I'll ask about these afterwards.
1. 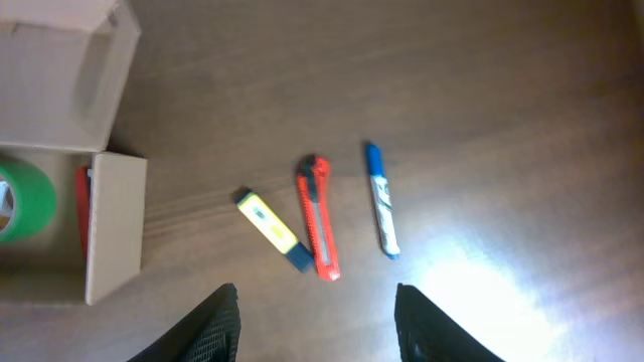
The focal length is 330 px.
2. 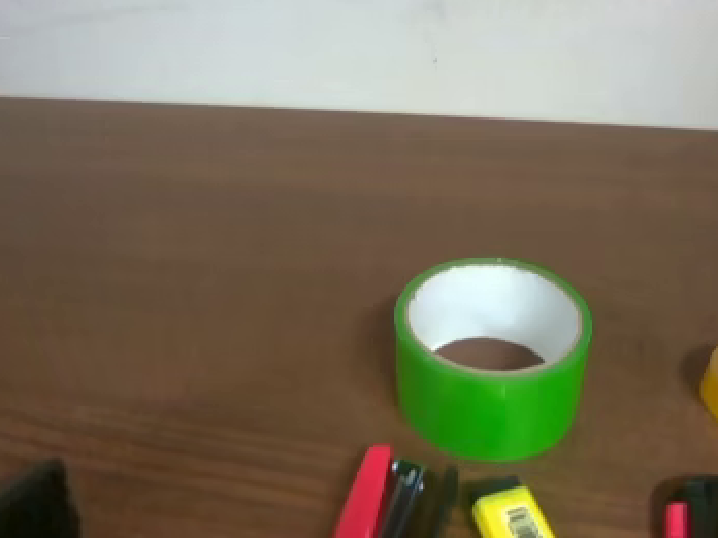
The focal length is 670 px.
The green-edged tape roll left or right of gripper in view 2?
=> Right
